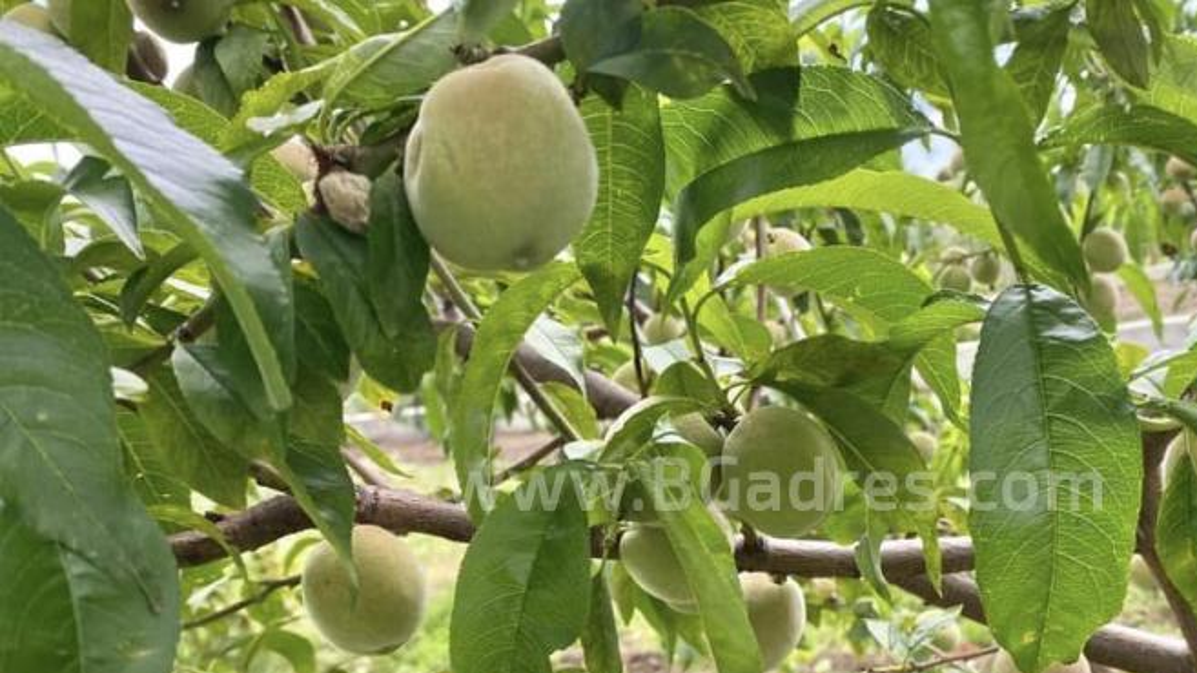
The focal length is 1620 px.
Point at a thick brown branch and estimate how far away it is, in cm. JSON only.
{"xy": [758, 553], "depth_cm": 50.4}
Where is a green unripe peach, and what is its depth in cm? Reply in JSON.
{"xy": [500, 166], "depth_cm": 33.8}
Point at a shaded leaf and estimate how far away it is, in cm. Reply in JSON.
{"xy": [1052, 476], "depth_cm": 35.0}
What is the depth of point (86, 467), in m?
0.296
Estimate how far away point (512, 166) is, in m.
0.341
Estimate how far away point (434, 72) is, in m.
0.345
